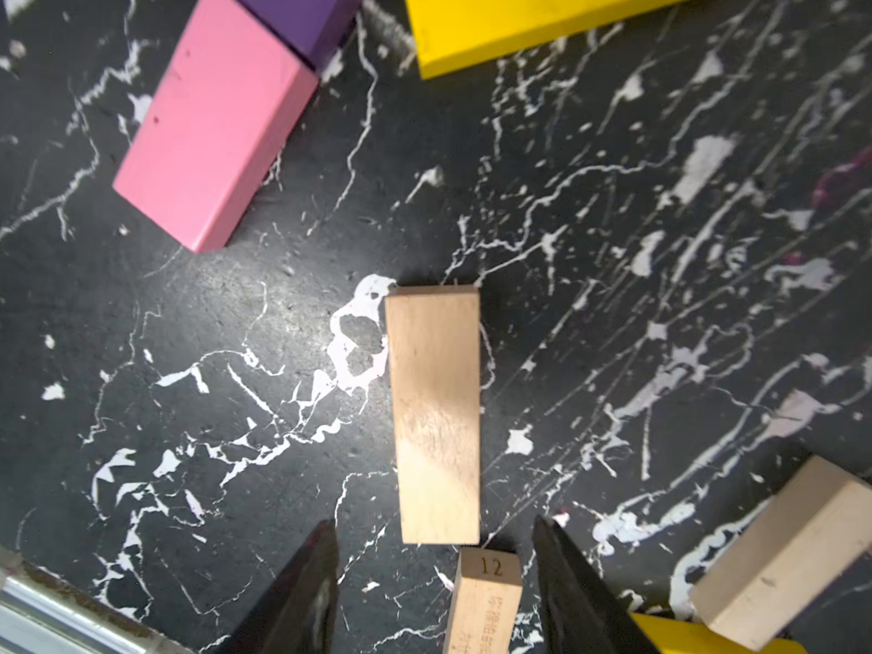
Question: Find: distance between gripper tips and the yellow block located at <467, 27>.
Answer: about 121 mm

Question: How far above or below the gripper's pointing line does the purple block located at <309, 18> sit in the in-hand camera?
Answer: up 111 mm

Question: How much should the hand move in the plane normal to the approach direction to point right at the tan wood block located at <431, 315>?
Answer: left 4 mm, up 41 mm

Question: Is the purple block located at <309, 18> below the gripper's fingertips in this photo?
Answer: no

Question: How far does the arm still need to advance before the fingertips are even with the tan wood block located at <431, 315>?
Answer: about 40 mm

